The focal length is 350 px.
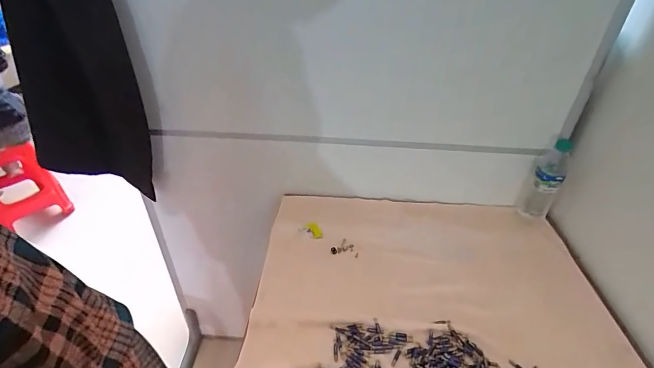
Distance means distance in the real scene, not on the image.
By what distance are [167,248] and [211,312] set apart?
12.01 inches

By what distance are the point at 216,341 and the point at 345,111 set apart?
1.148 metres

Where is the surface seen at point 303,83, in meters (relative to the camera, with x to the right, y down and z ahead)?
(-0.043, -0.179, 0.625)

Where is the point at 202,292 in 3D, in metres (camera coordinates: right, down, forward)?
(-0.436, 0.378, 1.223)

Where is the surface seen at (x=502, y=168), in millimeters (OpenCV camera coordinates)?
(450, -41, 895)

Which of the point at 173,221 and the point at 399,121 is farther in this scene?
the point at 173,221

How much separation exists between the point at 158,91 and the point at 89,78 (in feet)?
0.451

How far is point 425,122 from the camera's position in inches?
28.81

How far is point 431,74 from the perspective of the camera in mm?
501

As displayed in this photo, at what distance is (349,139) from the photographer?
0.844 m

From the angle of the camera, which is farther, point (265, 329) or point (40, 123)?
point (40, 123)

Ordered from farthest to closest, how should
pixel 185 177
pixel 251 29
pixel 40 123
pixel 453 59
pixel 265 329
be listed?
pixel 185 177 > pixel 40 123 > pixel 265 329 > pixel 251 29 > pixel 453 59

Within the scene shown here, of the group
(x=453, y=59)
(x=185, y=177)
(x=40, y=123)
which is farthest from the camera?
(x=185, y=177)

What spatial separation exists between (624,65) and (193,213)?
1.129 metres

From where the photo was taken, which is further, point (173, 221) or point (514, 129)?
point (173, 221)

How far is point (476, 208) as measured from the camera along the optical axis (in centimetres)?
94.7

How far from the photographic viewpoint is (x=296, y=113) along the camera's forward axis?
2.463 feet

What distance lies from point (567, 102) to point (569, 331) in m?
0.471

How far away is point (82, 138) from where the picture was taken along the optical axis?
81.1cm

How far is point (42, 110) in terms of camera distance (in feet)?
2.523

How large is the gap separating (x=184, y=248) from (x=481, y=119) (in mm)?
952

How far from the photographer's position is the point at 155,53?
77.7 centimetres

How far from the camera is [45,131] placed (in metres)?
0.784
